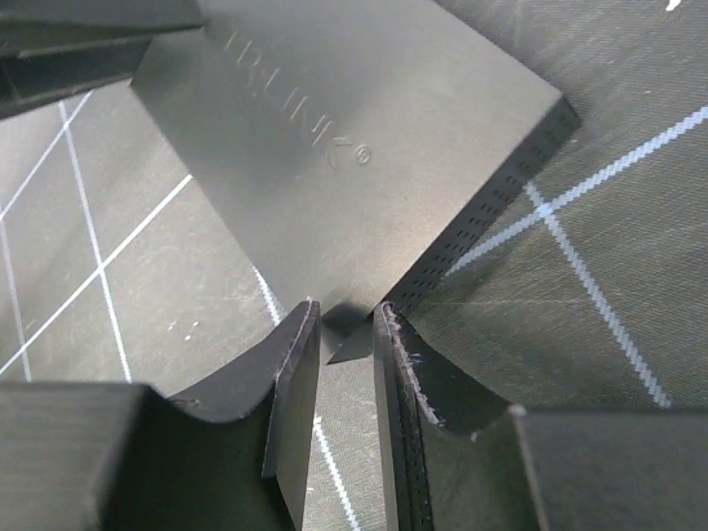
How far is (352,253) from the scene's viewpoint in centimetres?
15.3

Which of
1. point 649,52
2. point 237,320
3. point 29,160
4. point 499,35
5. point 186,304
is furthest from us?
point 29,160

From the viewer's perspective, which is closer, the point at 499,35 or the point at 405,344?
the point at 405,344

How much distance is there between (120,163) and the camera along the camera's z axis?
0.276 meters

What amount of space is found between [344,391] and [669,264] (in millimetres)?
110

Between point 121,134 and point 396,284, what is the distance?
8.19 inches

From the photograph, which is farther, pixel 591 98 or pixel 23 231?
pixel 23 231

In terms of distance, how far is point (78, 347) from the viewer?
0.294 metres

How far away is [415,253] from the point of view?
0.141m

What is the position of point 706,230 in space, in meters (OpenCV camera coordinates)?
(0.086, -0.009, 0.122)

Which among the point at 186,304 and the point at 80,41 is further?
the point at 186,304

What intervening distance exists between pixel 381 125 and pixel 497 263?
5.4 cm

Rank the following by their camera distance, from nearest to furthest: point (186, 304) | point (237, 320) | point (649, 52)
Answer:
point (649, 52), point (237, 320), point (186, 304)

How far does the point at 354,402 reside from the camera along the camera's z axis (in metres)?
0.180

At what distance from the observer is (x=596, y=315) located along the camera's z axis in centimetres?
13.5

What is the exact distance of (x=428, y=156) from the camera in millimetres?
140

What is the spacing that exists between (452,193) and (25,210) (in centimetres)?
32.9

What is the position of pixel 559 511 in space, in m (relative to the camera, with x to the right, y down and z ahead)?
(0.014, 0.017, 0.035)

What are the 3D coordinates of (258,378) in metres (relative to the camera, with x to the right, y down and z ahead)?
(-0.017, 0.020, 0.091)

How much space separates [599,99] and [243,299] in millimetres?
151

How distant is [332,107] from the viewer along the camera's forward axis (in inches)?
6.22

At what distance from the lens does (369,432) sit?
0.176 metres

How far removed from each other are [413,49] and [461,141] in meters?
0.032
